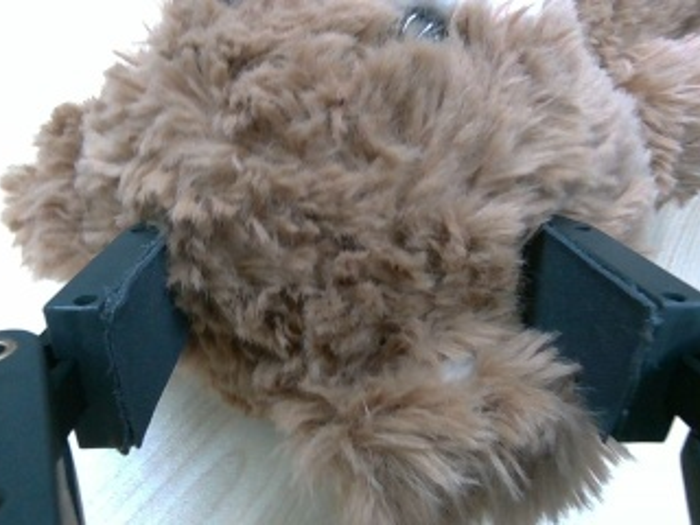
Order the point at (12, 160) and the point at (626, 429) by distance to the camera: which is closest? the point at (626, 429)
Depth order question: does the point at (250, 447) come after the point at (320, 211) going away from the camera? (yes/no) yes
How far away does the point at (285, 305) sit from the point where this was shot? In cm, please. 10.1 cm
